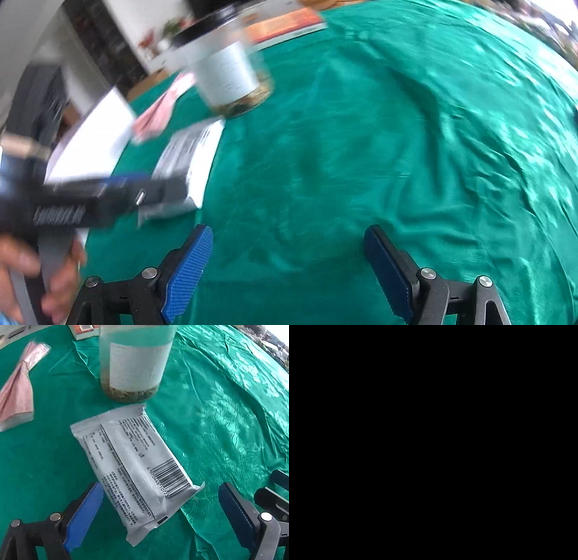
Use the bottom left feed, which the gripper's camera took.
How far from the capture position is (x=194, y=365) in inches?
11.40

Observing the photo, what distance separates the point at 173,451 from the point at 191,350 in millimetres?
272

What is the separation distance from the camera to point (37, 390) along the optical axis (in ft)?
0.680

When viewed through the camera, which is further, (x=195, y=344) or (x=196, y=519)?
(x=195, y=344)

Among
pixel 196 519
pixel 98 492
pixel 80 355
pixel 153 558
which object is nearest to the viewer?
pixel 98 492

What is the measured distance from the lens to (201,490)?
17.3 centimetres

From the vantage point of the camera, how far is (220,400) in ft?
0.826

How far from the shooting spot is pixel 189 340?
348mm

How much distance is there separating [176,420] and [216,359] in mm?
236

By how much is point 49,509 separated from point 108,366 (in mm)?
175

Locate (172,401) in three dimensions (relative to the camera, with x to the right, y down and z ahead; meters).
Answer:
(0.042, -0.063, 0.234)

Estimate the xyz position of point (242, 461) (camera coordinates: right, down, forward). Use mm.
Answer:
(141, 28, 200)

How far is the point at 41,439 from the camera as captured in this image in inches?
6.91

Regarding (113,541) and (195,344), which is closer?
(113,541)

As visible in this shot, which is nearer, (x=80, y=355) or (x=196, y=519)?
(x=196, y=519)

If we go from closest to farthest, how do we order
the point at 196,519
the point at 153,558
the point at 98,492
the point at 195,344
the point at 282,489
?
the point at 98,492
the point at 153,558
the point at 196,519
the point at 282,489
the point at 195,344

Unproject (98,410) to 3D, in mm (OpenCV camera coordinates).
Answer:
(-63, -43, 207)

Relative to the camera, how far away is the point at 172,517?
6.13 inches

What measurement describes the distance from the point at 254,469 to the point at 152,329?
22.9 cm

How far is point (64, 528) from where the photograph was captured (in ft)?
0.213

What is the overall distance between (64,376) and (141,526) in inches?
9.71

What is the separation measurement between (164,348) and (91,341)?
0.734 ft

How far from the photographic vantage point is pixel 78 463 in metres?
0.171
